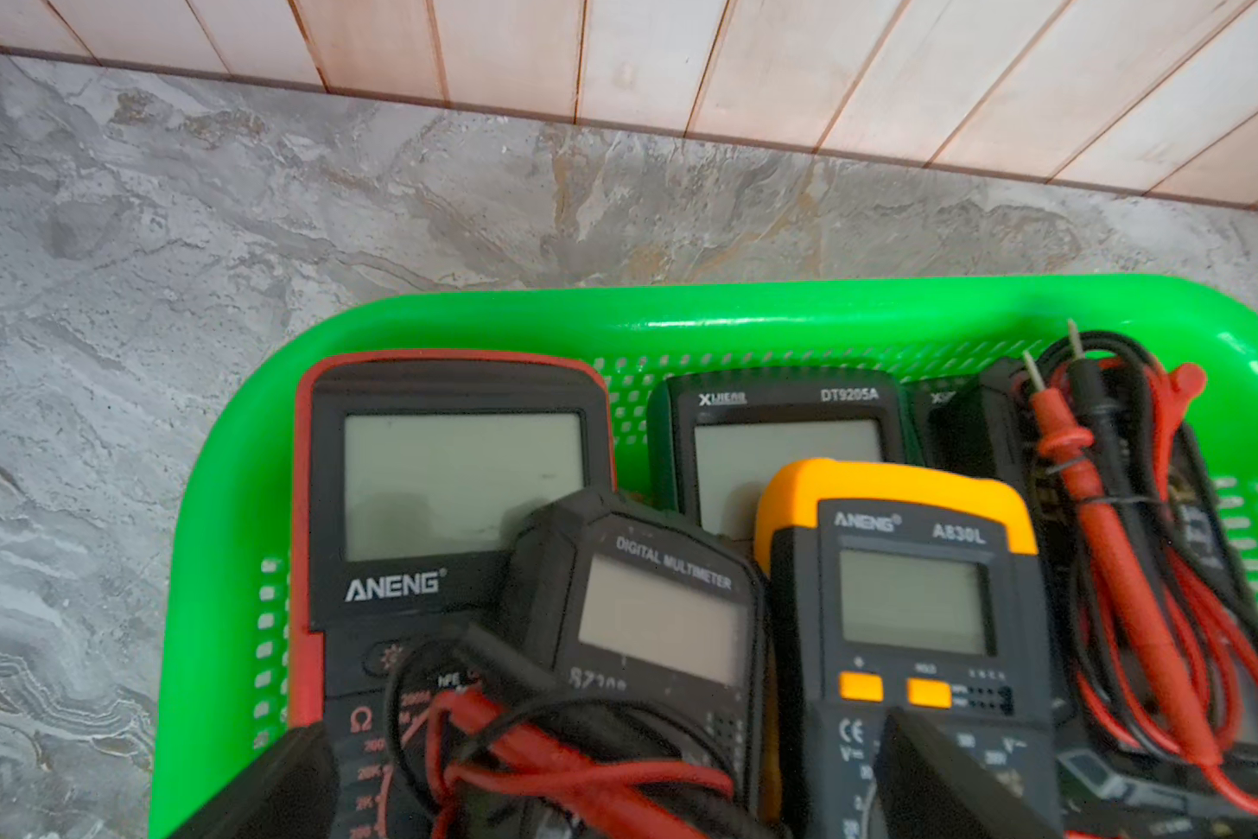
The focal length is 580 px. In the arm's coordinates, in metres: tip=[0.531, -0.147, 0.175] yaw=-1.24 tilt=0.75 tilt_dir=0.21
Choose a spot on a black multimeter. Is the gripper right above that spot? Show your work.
Black multimeter: at (657, 620)
Spot straight below the gripper: (597, 722)
Gap right in the image ≈ 0.016 m
Gap up in the image ≈ 0.016 m
Image right, in the arm's axes = (cos(yaw), sin(yaw)) = (cos(-1.24), sin(-1.24)) = (0.325, -0.946)
Image up, in the arm's axes = (-sin(yaw), cos(yaw)) = (0.946, 0.325)
Move = gap right × image right + gap up × image up = 0.016 × (0.325, -0.946) + 0.016 × (0.946, 0.325) = (0.020, -0.010) m
Goal = tip + move = (0.531, -0.147) + (0.020, -0.010) = (0.551, -0.157) m
Distance to move = √(0.020² + (-0.010)²) = 0.022 m
Lined up (within 0.02 m)? 0.022 ≥ 0.02, so no
